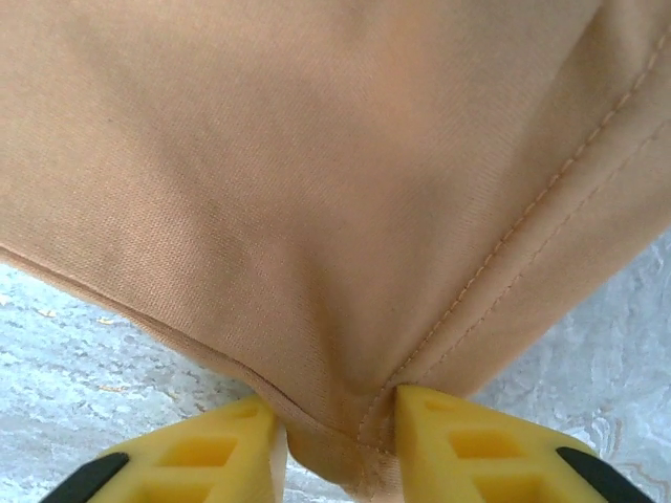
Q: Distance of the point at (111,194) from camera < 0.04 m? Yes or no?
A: No
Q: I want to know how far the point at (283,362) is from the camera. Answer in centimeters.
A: ~7.8 cm
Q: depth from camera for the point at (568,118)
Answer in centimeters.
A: ~7.2 cm
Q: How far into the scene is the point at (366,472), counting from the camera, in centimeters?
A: ~9.0 cm
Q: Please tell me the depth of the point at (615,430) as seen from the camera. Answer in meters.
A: ~0.104 m
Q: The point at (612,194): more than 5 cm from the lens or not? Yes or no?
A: Yes
